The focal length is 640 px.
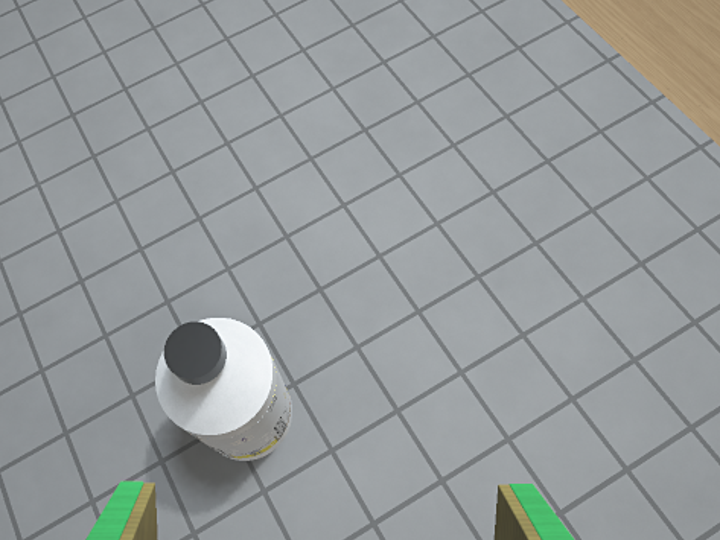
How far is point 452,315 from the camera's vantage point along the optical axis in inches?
19.67

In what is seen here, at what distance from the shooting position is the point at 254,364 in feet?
1.154

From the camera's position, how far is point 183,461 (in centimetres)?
45.4

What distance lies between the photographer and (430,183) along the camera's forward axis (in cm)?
54.6

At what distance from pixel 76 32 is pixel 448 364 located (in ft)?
1.611

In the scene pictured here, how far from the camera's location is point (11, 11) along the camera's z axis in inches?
24.86

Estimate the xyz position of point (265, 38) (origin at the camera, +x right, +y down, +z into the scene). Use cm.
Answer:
(-9.4, -22.7, 61.2)

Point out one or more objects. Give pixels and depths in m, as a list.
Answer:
- bottle [224, 388]: 0.334 m

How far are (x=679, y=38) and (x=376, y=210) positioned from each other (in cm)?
145.0

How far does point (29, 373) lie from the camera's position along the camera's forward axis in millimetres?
479

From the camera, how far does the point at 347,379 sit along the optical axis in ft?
1.573

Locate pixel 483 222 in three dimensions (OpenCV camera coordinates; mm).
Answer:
(99, -39, 531)

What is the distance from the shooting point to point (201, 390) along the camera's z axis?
33.0 centimetres
